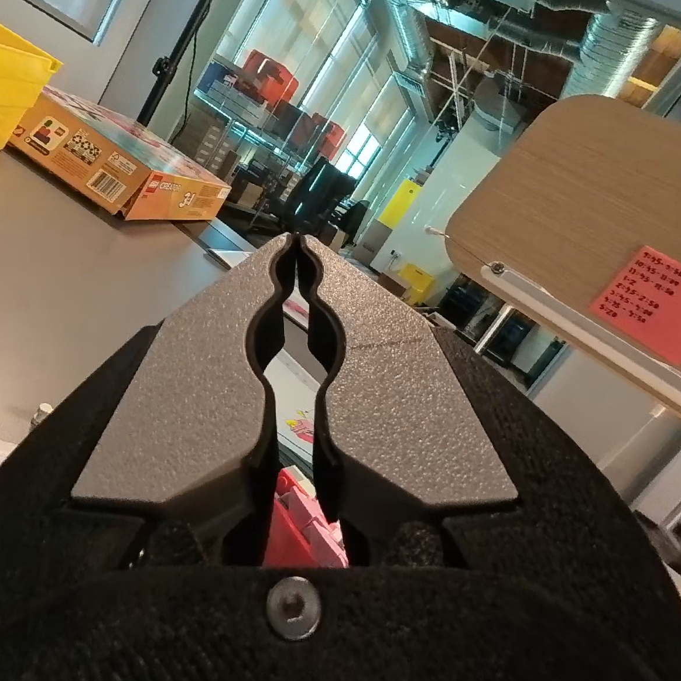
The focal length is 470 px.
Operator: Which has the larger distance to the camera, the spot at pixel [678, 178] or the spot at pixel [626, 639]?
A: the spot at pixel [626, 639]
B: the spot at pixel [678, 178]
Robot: B
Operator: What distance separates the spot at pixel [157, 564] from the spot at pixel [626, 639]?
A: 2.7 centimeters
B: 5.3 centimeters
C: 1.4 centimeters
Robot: B
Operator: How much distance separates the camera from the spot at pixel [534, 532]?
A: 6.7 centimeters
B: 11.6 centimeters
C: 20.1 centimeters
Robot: A
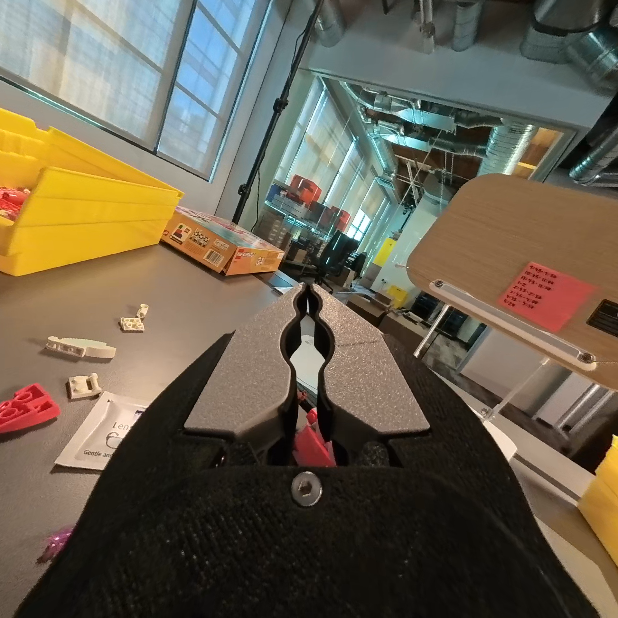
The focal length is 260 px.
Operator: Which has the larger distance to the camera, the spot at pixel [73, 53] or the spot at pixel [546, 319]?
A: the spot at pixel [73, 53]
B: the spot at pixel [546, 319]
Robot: A
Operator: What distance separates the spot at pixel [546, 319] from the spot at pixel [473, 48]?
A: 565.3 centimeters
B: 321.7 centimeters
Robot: B
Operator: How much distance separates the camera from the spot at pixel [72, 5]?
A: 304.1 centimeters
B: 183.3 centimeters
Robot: B
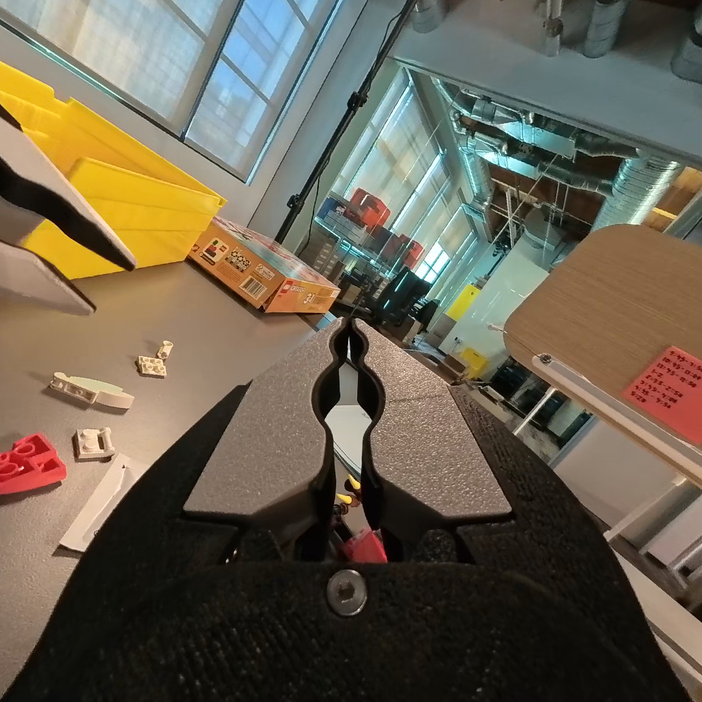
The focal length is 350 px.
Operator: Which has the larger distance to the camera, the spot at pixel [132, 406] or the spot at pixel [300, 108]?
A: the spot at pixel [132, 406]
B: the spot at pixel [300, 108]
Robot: B
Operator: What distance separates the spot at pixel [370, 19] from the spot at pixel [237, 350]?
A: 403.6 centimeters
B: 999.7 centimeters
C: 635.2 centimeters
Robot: A
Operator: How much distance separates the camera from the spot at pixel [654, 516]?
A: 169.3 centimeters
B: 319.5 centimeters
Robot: B
